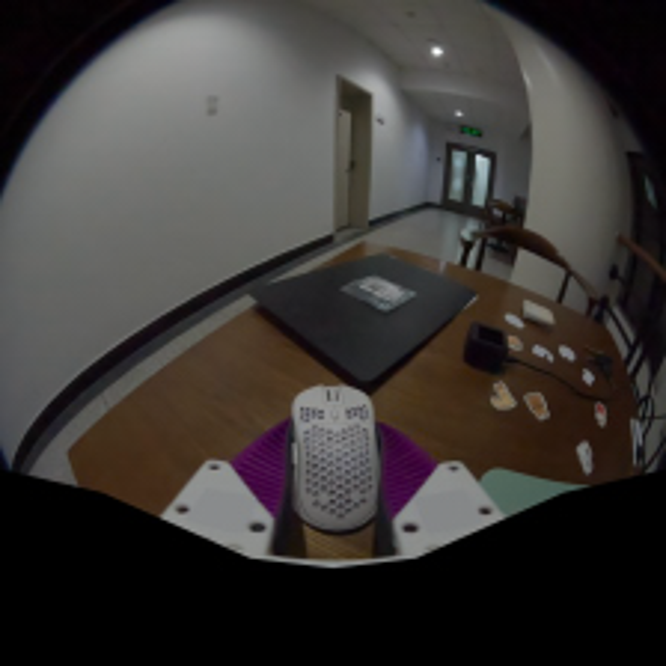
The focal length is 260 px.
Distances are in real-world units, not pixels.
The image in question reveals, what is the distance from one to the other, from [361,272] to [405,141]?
16.321 ft

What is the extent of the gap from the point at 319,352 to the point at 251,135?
201.4 cm

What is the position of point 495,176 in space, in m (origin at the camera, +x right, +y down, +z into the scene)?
(3.991, -3.835, 4.585)

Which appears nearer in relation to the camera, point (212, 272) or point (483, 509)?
point (483, 509)

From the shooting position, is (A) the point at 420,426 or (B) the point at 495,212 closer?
(A) the point at 420,426

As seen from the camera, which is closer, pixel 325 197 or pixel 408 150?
pixel 325 197

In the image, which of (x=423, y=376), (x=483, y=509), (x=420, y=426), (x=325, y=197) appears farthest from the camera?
(x=325, y=197)

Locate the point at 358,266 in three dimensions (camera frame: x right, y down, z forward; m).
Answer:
(0.046, -0.124, 0.477)

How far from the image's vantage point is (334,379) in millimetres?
257

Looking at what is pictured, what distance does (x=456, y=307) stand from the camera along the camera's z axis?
0.365 meters

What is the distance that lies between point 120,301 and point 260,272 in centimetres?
126.5

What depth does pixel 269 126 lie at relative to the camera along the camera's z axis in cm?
154.6

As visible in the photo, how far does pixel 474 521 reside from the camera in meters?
0.057

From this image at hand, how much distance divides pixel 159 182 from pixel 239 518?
1.738 meters

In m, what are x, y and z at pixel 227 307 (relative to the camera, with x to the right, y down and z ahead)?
(-0.798, -0.184, 1.844)

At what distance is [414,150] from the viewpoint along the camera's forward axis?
4.220 metres

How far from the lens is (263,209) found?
1.942m

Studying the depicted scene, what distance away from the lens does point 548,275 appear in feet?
4.029

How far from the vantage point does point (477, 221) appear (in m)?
5.384

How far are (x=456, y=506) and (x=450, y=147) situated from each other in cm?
725.1

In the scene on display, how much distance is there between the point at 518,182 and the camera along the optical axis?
4.268 metres

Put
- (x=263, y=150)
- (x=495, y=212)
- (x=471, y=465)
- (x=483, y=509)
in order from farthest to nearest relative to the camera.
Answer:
(x=495, y=212) > (x=263, y=150) > (x=471, y=465) > (x=483, y=509)

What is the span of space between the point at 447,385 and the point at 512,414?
0.082 metres
